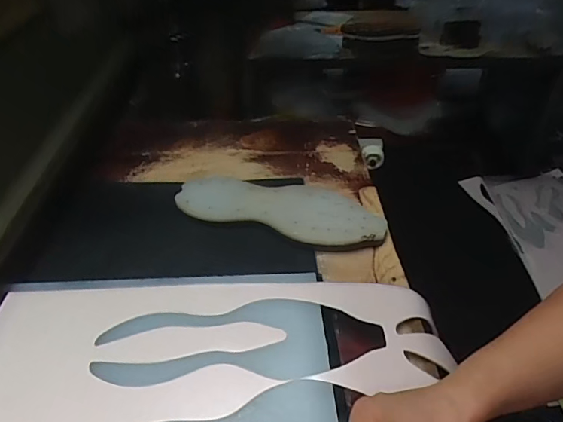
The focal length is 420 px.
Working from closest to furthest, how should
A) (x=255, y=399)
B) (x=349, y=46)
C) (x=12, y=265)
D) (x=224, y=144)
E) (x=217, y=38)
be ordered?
1. (x=255, y=399)
2. (x=12, y=265)
3. (x=224, y=144)
4. (x=217, y=38)
5. (x=349, y=46)

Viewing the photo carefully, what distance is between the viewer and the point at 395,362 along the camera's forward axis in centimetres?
40.1

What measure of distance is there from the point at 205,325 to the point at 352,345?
0.162m

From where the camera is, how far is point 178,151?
72.0 centimetres

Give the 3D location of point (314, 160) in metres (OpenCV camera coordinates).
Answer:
(0.055, -0.085, 0.711)

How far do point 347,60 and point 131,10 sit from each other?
808mm

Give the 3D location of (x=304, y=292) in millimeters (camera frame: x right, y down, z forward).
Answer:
(26, 91, 471)

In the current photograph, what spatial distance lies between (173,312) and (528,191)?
4.757ft

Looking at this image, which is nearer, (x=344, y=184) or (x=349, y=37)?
(x=344, y=184)

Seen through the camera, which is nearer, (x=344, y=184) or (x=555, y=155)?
(x=344, y=184)

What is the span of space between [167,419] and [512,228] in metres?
1.271

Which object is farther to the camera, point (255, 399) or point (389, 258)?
point (389, 258)

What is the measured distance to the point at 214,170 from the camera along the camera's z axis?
27.38 inches

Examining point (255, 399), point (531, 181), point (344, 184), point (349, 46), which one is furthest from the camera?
point (531, 181)

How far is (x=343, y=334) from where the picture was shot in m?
0.470

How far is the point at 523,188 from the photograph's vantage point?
4.966 ft

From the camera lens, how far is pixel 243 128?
77.0cm

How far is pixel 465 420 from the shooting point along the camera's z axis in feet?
0.941

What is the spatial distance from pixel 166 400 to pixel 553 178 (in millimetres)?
1618

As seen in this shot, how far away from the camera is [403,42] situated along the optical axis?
146.4cm

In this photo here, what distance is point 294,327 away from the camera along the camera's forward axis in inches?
17.40

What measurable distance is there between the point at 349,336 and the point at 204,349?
16.0 cm

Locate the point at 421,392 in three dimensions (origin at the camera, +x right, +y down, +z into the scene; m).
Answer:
(0.105, 0.136, 0.315)
